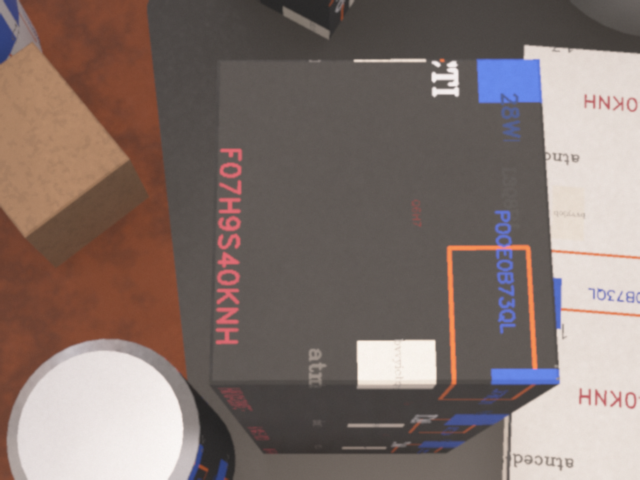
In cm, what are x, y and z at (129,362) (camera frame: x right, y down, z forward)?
(-5.3, 3.4, 29.1)

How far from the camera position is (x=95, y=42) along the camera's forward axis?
1.524 ft

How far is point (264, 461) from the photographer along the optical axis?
0.416 meters

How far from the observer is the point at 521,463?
1.304ft

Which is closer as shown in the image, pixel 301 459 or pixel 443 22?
pixel 301 459

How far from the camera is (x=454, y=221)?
0.735 feet

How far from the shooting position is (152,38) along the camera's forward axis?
1.523ft

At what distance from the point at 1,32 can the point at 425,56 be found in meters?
0.178

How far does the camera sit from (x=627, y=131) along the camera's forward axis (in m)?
0.433

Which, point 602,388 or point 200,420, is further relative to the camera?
point 602,388

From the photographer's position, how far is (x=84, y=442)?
28.6 cm

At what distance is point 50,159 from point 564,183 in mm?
203

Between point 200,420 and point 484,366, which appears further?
point 200,420

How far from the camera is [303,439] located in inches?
13.70

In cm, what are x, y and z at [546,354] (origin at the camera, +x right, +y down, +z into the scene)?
(4.7, 2.4, 21.6)

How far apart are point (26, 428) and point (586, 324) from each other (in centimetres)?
22.3

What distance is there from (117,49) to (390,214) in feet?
0.894
